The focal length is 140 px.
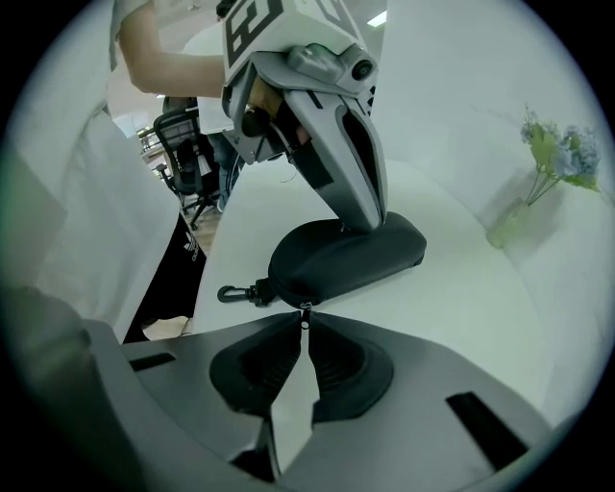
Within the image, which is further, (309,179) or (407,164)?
(407,164)

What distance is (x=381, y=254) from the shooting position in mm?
108

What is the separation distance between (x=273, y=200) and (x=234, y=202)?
0.216 feet

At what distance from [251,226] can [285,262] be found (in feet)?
0.36

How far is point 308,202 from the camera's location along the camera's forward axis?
229 mm

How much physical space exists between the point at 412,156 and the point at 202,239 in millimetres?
1476

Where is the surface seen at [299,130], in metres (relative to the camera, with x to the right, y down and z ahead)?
(-0.004, -0.066, 0.074)

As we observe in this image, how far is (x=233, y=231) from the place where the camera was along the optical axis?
0.18 metres

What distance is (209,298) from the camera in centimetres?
12.2

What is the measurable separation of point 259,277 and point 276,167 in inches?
10.93

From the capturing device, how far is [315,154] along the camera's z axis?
0.07 meters

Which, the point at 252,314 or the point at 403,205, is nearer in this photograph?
the point at 252,314

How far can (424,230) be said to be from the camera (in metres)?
0.21

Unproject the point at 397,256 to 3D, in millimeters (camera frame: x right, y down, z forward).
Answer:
(77, 13, 113)

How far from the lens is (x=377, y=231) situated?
10.8 centimetres

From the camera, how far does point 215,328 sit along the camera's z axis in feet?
0.34

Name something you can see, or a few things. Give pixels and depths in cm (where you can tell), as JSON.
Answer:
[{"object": "clip", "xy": [236, 294], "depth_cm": 12.6}, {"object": "chair", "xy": [183, 155], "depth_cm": 72.4}, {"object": "black glasses case", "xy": [345, 253]}]

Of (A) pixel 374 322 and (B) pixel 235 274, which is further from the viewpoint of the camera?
(B) pixel 235 274
